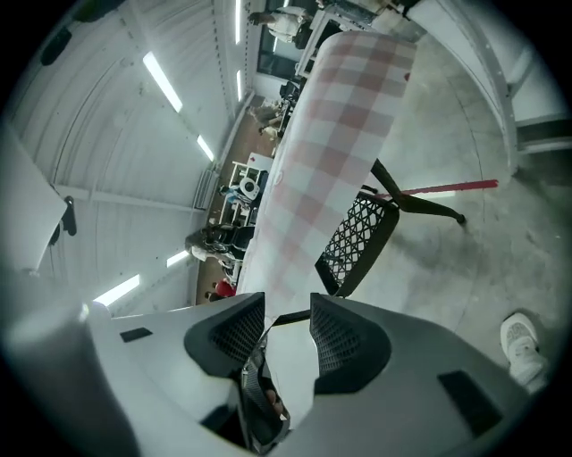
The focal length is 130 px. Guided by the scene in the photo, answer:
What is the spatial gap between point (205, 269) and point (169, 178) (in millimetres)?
3714

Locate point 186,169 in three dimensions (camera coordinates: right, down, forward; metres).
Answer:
(-2.779, -1.734, 3.040)

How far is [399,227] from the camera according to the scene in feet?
1.950

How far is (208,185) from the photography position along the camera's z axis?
4.407 metres

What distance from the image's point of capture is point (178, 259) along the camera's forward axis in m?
3.281

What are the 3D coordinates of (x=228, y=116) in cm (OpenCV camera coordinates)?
(-226.0, -445.2, 404.4)

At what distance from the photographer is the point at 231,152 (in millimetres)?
4649

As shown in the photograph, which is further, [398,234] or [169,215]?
[169,215]

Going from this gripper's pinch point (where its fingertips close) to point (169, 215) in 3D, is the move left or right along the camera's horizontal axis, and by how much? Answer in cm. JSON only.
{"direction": "left", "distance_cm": 303.9}

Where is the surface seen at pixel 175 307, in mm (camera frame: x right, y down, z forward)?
(-3993, 2722, 3662)

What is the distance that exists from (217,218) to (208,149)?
97.71 inches

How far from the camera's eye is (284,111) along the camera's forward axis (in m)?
2.072

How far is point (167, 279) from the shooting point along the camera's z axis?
123.89 inches

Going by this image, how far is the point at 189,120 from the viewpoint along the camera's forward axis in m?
2.245

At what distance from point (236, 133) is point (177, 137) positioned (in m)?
3.116

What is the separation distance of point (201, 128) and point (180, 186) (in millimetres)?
1740

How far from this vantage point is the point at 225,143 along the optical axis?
449.5 cm

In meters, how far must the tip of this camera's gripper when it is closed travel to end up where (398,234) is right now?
0.760

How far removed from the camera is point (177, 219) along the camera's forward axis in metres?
3.268

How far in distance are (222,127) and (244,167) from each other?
1.801 metres

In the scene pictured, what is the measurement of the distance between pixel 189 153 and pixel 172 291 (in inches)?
167.16
